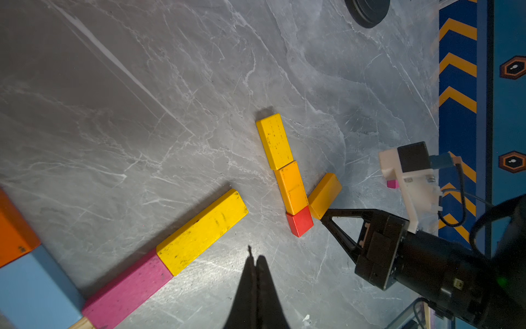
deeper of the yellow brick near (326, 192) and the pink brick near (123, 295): The yellow brick
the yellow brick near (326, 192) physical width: 3.5cm
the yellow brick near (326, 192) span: 6.5cm
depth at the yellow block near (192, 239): 18.0cm
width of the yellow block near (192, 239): 3.1cm
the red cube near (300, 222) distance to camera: 24.5cm
